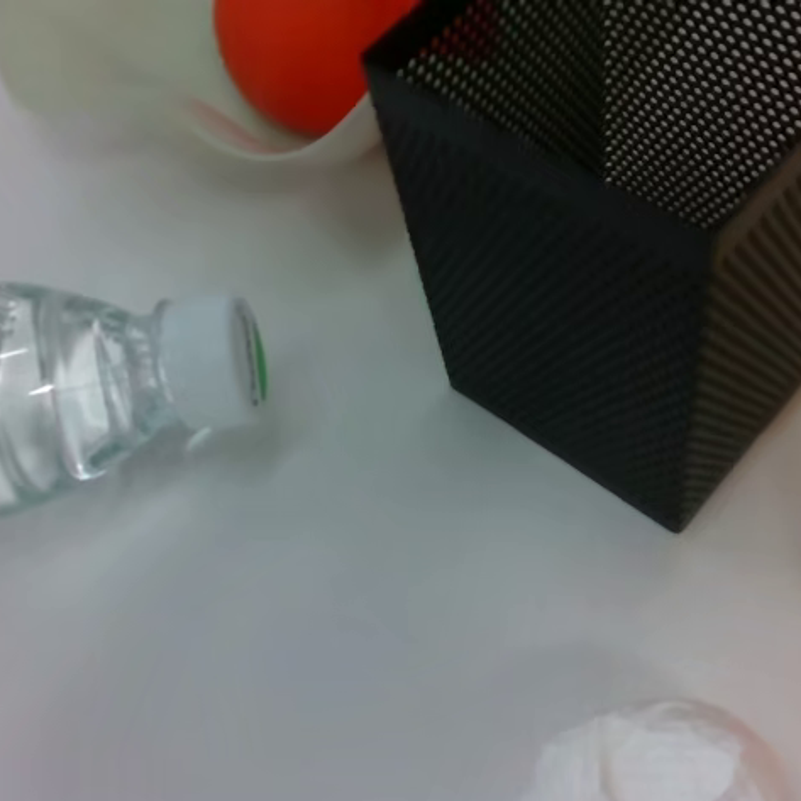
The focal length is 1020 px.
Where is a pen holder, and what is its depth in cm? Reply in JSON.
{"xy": [659, 287], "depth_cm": 16.6}
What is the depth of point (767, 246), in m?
0.168
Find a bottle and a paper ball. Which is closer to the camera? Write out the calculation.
Bottle: pixel (17, 424), depth ~ 24.4 cm
Paper ball: pixel (652, 769), depth ~ 21.7 cm
Depths: 21.7 < 24.4
Answer: paper ball
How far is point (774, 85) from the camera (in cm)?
21.3
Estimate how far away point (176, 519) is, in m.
0.267
